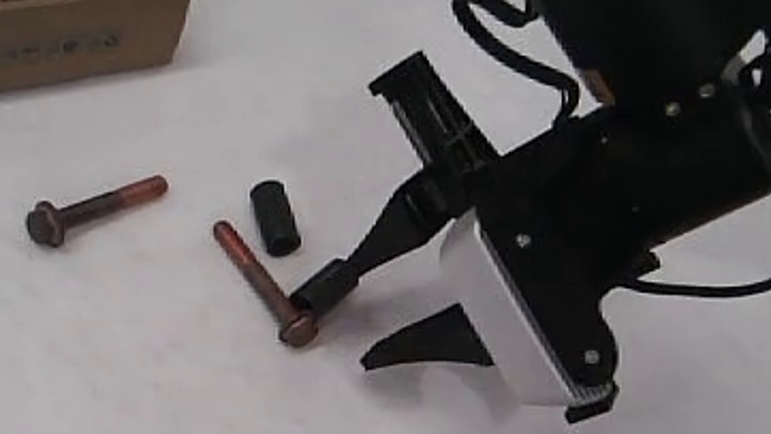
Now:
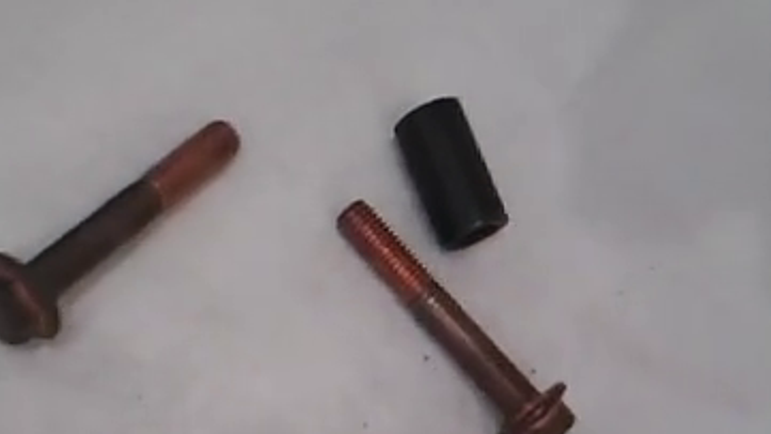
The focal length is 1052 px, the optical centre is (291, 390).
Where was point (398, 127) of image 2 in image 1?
[251, 193]
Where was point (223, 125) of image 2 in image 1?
[161, 177]
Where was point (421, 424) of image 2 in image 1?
[239, 324]
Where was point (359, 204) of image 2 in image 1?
[223, 221]
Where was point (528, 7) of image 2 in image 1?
[335, 162]
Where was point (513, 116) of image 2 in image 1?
[317, 206]
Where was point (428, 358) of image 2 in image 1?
[249, 297]
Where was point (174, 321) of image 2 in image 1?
[121, 255]
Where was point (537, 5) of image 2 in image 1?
[340, 162]
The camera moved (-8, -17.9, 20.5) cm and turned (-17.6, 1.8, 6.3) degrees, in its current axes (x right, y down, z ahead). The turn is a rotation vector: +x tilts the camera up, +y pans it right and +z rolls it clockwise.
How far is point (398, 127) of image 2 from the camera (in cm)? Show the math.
Match in image 1: (251, 193)
Lens distortion: small
With the camera's turn undone = (251, 193) rotated by (17.6, -1.8, -6.3) degrees = (168, -166)
Disparity in y = -166 - 127 = -293 px
Pixels from centre = -166 - 390 = -556 px
Depth = (focal length * move down - pixels from centre * move ahead) / disparity = (1052 * (-17.9) - (-556) * 20.5) / (-293) = (-18830.8 - (-11398)) / (-293) = -7432.8 / (-293) = 25.4 cm
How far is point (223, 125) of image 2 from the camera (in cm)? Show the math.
Match in image 1: (161, 177)
Lens distortion: small
With the camera's turn undone = (161, 177) rotated by (17.6, -1.8, -6.3) degrees = (65, -175)
Disparity in y = -175 - 125 = -300 px
Pixels from centre = -175 - 390 = -565 px
Depth = (focal length * move down - pixels from centre * move ahead) / disparity = (1052 * (-17.9) - (-565) * 20.5) / (-300) = (-18830.8 - (-11582.5)) / (-300) = -7248.3 / (-300) = 24.2 cm
